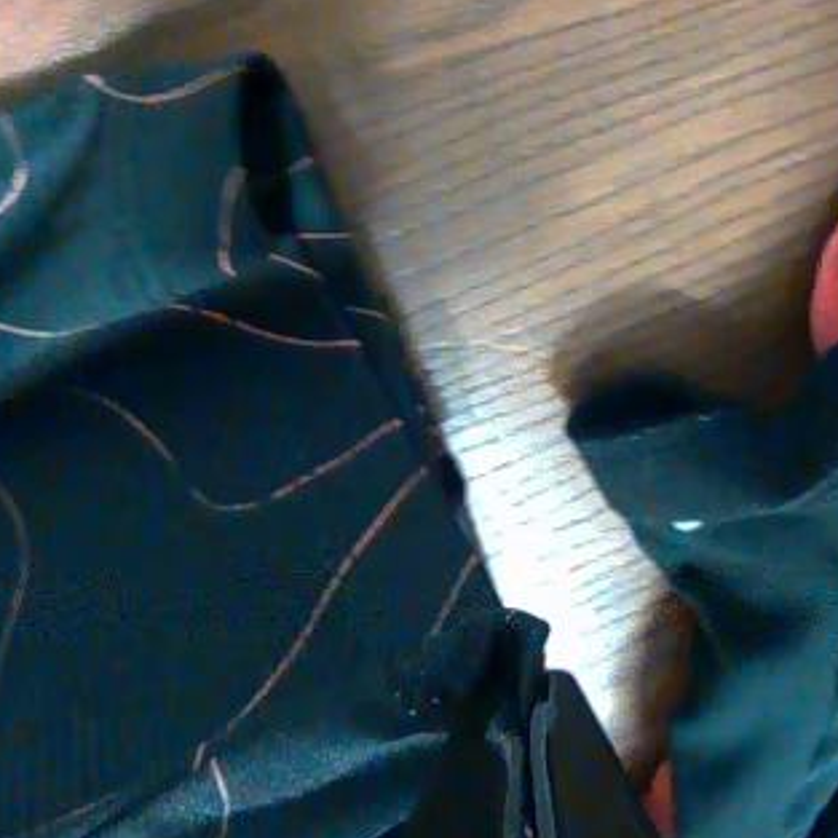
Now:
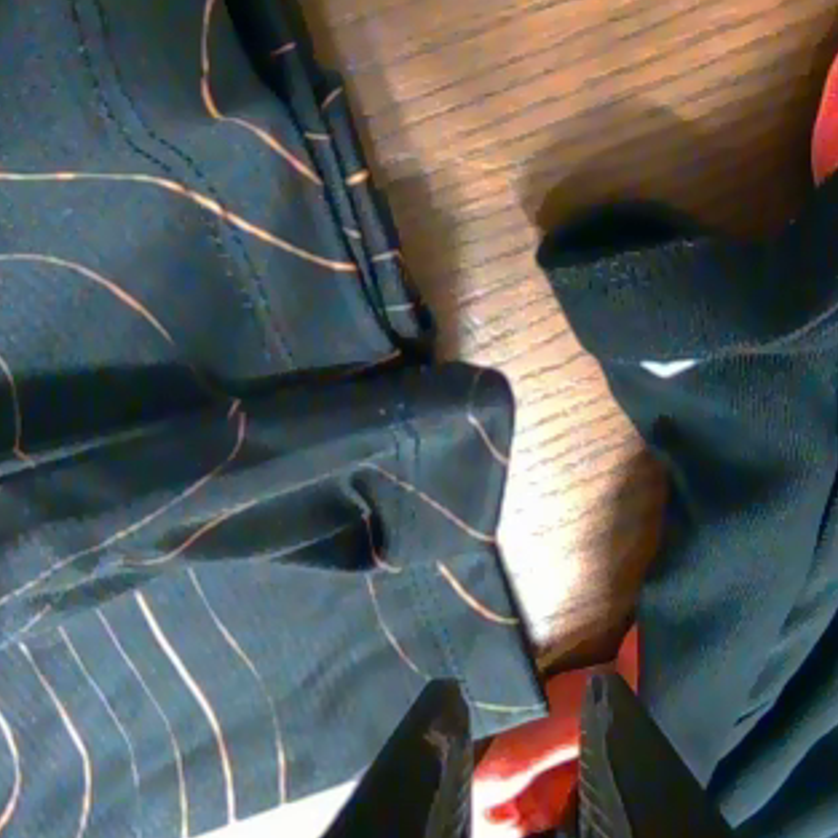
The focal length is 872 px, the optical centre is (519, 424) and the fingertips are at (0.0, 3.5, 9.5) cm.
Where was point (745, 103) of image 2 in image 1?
[749, 282]
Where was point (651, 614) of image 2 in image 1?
[681, 753]
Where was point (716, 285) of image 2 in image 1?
[729, 454]
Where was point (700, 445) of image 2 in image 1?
[723, 590]
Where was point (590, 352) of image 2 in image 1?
[617, 509]
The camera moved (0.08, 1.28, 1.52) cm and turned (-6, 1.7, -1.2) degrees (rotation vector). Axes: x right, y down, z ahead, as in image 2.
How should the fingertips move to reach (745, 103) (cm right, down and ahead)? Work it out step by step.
In image 1: (749, 282)
Lens distortion: small
Without the rotation = (749, 282) rotated by (6, -1.7, 1.2) degrees = (730, 192)
Shift in y = 192 - 103 = 89 px
Pixels from centre = 192 - 424 = -232 px
Depth = (focal length · move down - pixels from centre · move ahead) / shift = (872 · 1.28 - (-232) · 1.52) / 89 = (1116.16 - (-352.64)) / 89 = 1468.8 / 89 = 16.5 cm
Right of the camera = (x - centre x) · depth / focal length = (745 - 519) · 16.5 / 872 = 4.3 cm
Down from the camera = (y - centre y) · depth / focal length = (103 - 424) · 16.5 / 872 = -6.1 cm
Offset = (right, down, depth) - fingertips = (4.3, -6.1, 16.5) - (0.0, 3.5, 9.5) = (4.3, -9.6, 7.0) cm
Would the fingertips close on that exact spot? no
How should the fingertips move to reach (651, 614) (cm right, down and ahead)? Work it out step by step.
In image 1: (681, 753)
Lens distortion: small
Without the rotation = (681, 753) rotated by (6, -1.7, 1.2) degrees = (644, 654)
Shift in y = 654 - 614 = 40 px
Pixels from centre = 654 - 424 = 230 px
Depth = (focal length · move down - pixels from centre · move ahead) / shift = (872 · 1.28 - 230 · 1.52) / 40 = (1116.16 - 349.6) / 40 = 766.56 / 40 = 19.2 cm
Right of the camera = (x - centre x) · depth / focal length = (651 - 519) · 19.2 / 872 = 2.9 cm
Down from the camera = (y - centre y) · depth / focal length = (614 - 424) · 19.2 / 872 = 4.2 cm
Offset = (right, down, depth) - fingertips = (2.9, 4.2, 19.2) - (0.0, 3.5, 9.5) = (2.9, 0.7, 9.7) cm
Would the fingertips close on that exact spot? no
